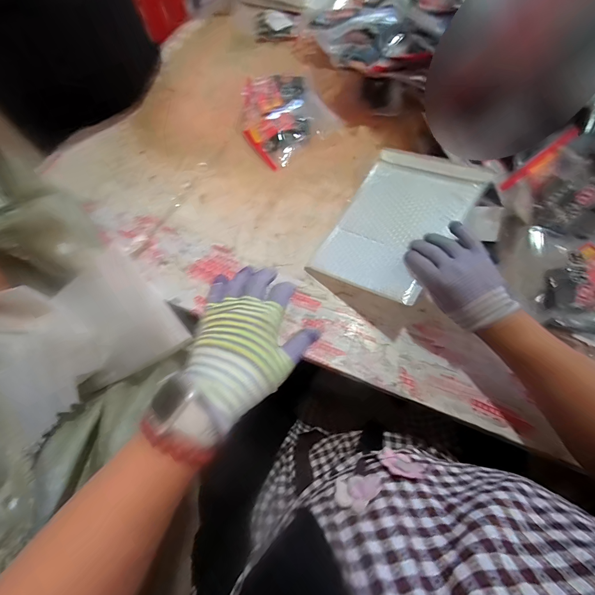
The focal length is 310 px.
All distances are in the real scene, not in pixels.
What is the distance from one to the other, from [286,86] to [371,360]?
0.641 meters

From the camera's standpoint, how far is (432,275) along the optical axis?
0.415 meters

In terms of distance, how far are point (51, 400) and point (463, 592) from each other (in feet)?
1.951

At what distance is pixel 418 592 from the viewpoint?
0.592 ft

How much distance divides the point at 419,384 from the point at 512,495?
20.1 cm

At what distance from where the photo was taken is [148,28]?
5.886 ft

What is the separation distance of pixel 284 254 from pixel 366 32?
1.739 ft

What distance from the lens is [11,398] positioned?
46.7 centimetres

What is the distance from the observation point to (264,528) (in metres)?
0.406

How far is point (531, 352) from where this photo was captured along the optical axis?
14.78 inches

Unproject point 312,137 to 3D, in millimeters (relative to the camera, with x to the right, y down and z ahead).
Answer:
(30, -331, 649)

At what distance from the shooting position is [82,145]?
724 millimetres

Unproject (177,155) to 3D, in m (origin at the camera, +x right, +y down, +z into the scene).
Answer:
(-0.254, -0.300, 0.661)

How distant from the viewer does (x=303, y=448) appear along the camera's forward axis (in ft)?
1.603

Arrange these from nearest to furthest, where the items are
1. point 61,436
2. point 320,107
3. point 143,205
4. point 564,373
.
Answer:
point 564,373
point 61,436
point 143,205
point 320,107

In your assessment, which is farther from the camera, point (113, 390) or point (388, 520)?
point (113, 390)

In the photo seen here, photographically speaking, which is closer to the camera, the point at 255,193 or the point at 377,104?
the point at 255,193

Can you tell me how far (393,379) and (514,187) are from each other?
34.1 cm

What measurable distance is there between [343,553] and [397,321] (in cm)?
33.2

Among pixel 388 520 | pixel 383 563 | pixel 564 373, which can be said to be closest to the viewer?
pixel 383 563

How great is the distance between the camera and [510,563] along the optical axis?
193mm

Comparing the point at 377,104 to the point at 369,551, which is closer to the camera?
the point at 369,551

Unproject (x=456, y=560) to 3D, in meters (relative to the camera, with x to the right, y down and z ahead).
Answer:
(0.100, 0.165, 0.197)
